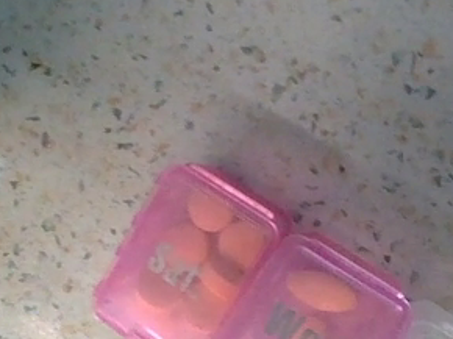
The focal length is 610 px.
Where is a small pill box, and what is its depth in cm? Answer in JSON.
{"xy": [202, 235], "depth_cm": 12.3}
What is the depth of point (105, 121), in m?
0.15
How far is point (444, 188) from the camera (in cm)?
13.3
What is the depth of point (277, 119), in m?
0.14
